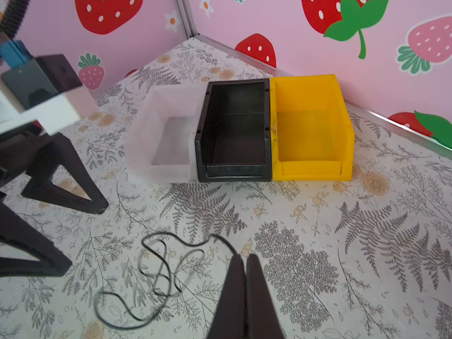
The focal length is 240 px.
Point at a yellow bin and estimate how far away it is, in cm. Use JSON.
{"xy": [310, 170], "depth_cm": 36.8}
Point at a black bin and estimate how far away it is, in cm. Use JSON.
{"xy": [233, 173], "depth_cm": 38.2}
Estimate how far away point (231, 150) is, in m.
0.452
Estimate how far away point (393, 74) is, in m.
0.423
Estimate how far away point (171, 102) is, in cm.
49.8
